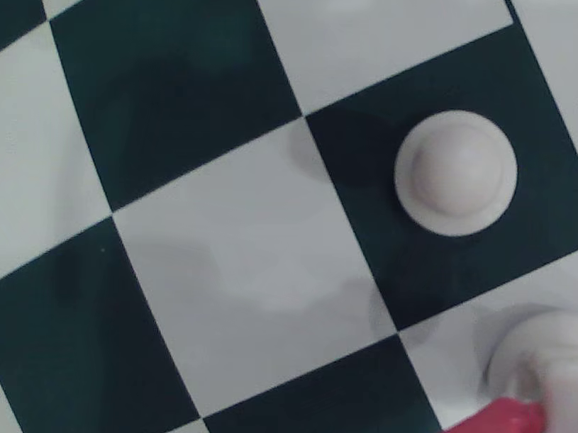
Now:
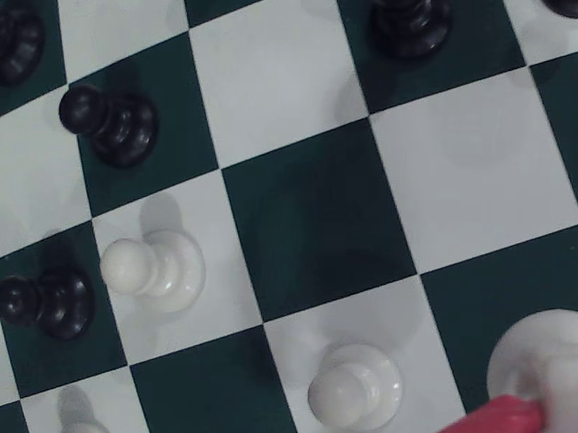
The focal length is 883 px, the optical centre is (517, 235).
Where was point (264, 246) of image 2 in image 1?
out of view
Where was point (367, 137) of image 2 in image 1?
out of view
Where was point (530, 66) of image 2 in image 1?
[48, 18]
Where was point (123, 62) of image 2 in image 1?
out of view
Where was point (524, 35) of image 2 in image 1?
out of view
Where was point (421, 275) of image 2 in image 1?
out of view
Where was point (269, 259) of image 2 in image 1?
out of view
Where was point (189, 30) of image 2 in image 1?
out of view
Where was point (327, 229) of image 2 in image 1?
out of view
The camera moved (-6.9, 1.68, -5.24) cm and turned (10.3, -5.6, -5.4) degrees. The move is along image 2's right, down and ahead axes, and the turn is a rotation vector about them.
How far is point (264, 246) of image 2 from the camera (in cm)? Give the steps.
Match in image 1: out of view, so can't triangulate
Depth by eye ≈ 18.9 cm
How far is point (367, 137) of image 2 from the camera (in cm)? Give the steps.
Match in image 1: out of view, so can't triangulate
Depth by eye ≈ 19.2 cm
